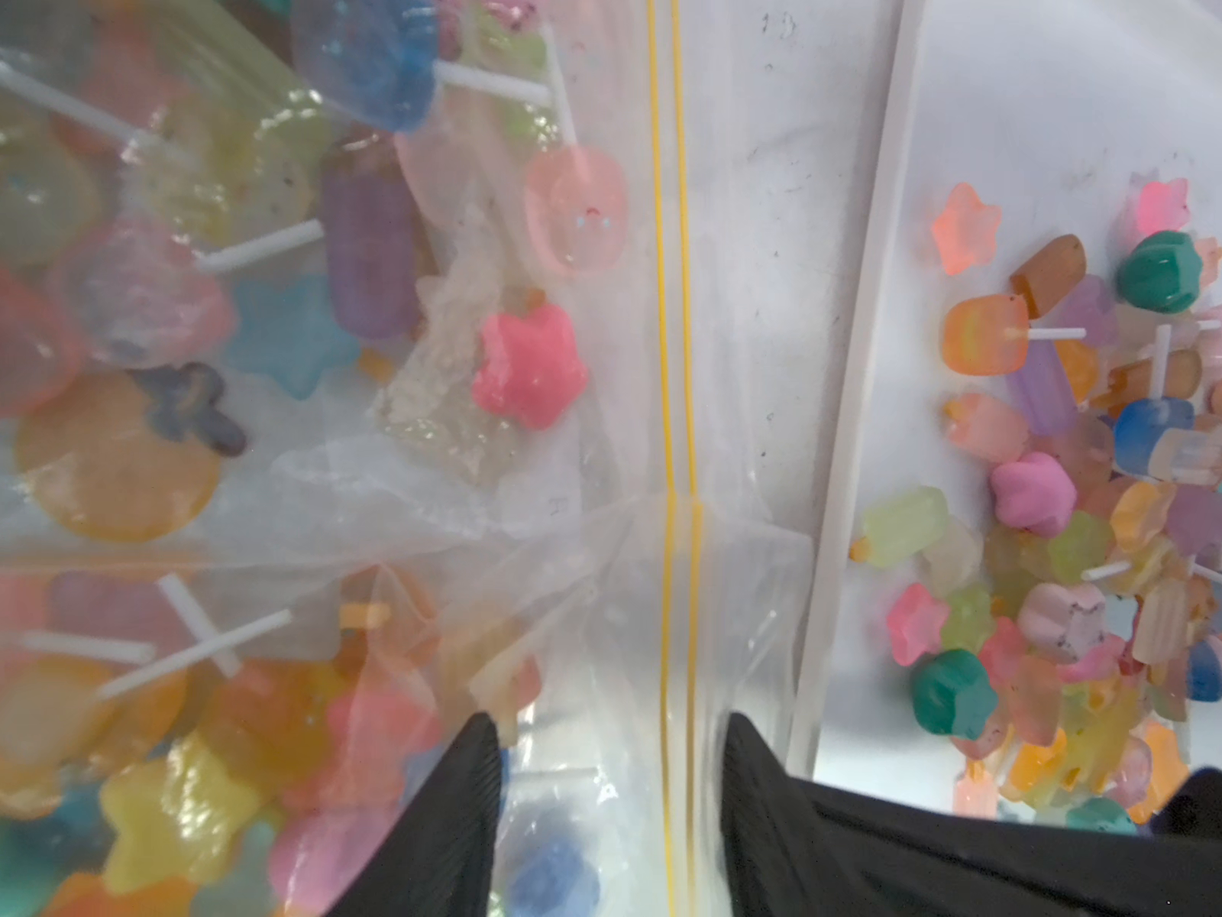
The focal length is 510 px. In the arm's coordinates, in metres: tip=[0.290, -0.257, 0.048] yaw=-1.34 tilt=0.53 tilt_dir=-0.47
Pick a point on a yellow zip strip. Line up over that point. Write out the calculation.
Yellow zip strip: at (667, 634)
Where the gripper would land: (576, 674)
Gap right in the image ~ 0.023 m
Gap up in the image ~ 0.007 m
Image right, in the arm's axes = (cos(yaw), sin(yaw)) = (cos(-1.34), sin(-1.34)) = (0.229, -0.973)
Image up, in the arm's axes = (-sin(yaw), cos(yaw)) = (0.973, 0.229)
Move = gap right * image right + gap up * image up = 0.023 * (0.229, -0.973) + 0.007 * (0.973, 0.229) = (0.012, -0.021) m
Goal = tip + move = (0.290, -0.257) + (0.012, -0.021) = (0.302, -0.278) m
Distance to move = sqrt(0.012**2 + (-0.021)**2) = 0.024 m
Lined up before the move (within 0.02 m)? 0.024 >= 0.02, so no
